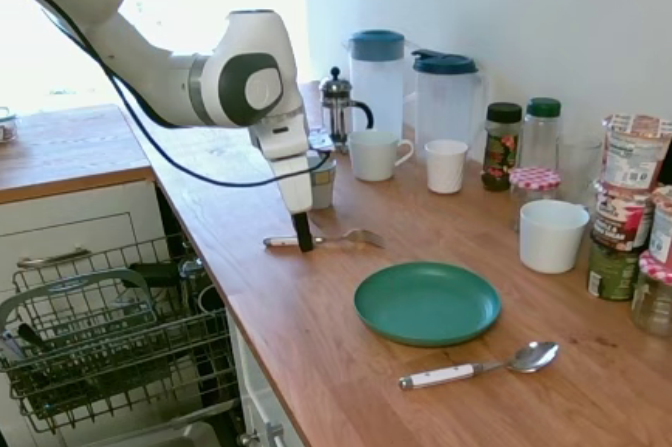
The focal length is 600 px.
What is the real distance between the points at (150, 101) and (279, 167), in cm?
17.7
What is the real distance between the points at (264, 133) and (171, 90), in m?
0.129
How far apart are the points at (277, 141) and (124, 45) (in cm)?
20.8
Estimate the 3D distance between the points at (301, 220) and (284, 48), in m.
0.238
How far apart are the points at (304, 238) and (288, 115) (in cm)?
18.8
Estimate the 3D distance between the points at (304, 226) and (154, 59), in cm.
29.7
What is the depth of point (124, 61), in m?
0.708
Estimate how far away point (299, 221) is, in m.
0.903
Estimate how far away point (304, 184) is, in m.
0.825
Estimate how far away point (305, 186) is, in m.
0.826
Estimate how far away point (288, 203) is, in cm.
83.1
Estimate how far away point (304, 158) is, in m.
0.818
